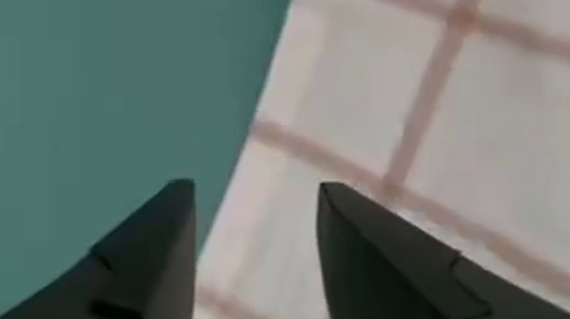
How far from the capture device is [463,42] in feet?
0.796

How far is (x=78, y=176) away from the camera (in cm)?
21.2

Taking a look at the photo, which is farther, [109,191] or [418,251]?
[109,191]

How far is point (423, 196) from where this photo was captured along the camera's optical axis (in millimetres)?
224

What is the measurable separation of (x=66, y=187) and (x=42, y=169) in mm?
12

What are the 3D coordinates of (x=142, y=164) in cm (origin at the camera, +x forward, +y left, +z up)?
(21.6, 5.4, -0.2)

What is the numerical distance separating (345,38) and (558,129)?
0.085m

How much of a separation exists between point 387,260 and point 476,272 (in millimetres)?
11

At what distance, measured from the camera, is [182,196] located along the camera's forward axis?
0.096 m

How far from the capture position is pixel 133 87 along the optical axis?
22.5cm

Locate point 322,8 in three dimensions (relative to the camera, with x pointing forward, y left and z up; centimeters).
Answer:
(24.2, -1.5, 6.3)

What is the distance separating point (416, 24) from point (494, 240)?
8.8cm

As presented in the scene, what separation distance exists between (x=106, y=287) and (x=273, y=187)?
15.5 centimetres

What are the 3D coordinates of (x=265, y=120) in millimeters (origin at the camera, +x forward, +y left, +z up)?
(226, 8, 15)

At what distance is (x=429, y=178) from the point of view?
22.6 cm

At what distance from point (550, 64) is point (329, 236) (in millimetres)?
175

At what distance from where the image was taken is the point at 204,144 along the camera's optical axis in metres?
0.221

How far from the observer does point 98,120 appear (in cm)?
21.9

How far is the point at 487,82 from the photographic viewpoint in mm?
239
